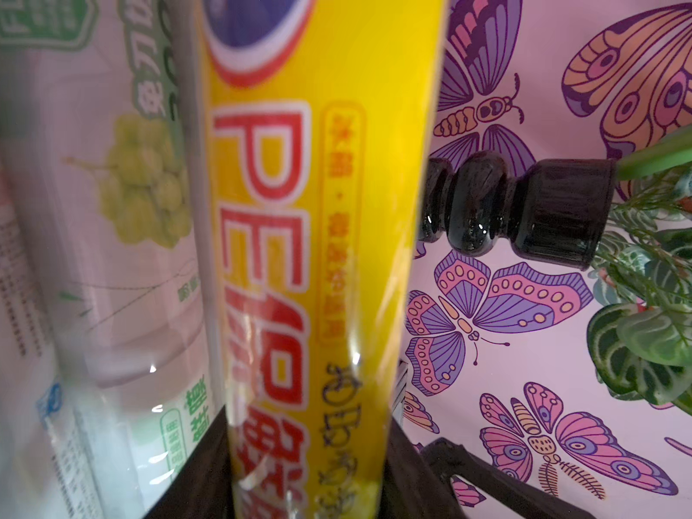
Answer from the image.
Guess how far the spot at [453, 195] is from the lens.
A) 1400 mm
B) 651 mm
C) 302 mm
C) 302 mm
In terms of distance from the camera, does the spot at [491, 225] exceed the spot at [6, 150]?
A) Yes
B) No
A) Yes
Please report the distance between the lens and the spot at [307, 434].
A) 33 mm
B) 115 mm
C) 61 mm
C) 61 mm
In this photo, does the spot at [516, 477] lie less than 900 mm from the point the shot was taken from?
A) No
B) Yes
B) Yes
